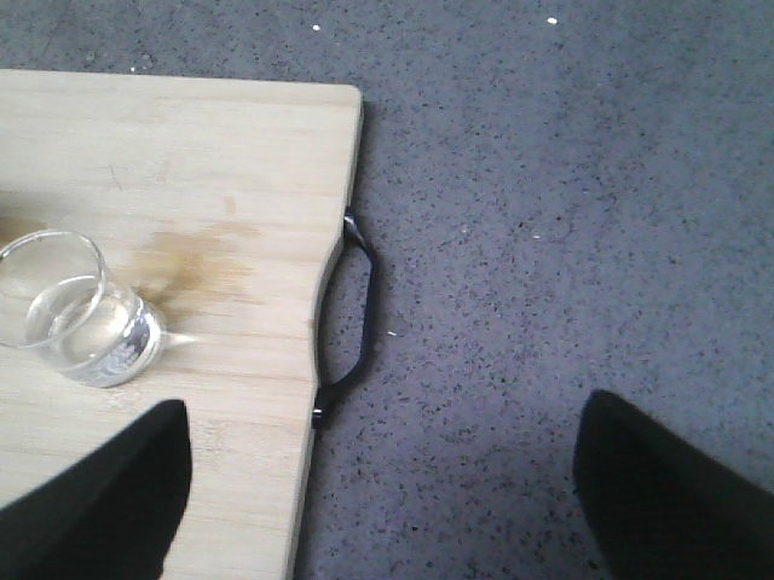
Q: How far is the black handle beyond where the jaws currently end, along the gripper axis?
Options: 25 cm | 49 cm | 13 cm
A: 13 cm
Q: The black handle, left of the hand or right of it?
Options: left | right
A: left
